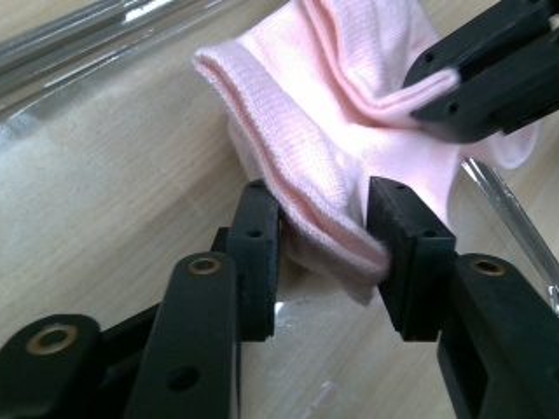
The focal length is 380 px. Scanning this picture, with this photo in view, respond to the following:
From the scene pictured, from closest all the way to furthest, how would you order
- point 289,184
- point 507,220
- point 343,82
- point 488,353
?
1. point 488,353
2. point 289,184
3. point 343,82
4. point 507,220

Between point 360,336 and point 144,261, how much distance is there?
7.4 cm

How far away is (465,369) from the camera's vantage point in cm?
6.1

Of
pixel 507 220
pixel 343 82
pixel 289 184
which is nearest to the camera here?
pixel 289 184

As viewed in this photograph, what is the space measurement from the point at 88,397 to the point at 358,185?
7.1cm

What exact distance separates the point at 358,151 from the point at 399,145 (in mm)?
13

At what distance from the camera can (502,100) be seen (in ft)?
0.309

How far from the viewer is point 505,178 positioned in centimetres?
16.7

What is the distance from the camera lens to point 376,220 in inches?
3.39

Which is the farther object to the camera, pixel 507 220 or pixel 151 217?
pixel 507 220

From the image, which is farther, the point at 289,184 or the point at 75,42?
the point at 75,42

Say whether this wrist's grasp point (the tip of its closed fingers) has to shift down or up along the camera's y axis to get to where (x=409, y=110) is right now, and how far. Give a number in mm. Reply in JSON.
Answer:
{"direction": "up", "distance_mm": 29}

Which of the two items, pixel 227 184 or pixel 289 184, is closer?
pixel 289 184

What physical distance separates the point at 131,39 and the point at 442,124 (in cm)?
9.5

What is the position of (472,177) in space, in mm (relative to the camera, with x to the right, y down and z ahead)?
(83, -14, 159)

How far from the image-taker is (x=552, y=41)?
0.085 metres

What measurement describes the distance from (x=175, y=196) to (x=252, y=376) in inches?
2.29

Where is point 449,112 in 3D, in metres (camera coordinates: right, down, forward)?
(0.047, -0.027, 0.102)

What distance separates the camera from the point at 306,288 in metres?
0.124

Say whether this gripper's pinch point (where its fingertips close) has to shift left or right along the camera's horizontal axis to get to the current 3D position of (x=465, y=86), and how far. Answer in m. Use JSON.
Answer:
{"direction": "right", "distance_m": 0.034}

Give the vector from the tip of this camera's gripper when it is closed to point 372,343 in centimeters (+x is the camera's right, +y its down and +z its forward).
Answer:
(1.7, 4.4, 1.8)

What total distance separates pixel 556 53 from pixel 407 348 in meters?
0.101

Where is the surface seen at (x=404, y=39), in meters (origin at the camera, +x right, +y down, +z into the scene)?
(0.040, -0.055, 0.119)

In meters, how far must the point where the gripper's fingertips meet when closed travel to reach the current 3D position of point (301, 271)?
0.024

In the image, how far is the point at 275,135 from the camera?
8.4 centimetres

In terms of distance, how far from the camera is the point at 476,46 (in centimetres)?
10.0

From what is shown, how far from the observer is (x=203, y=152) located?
0.119 meters
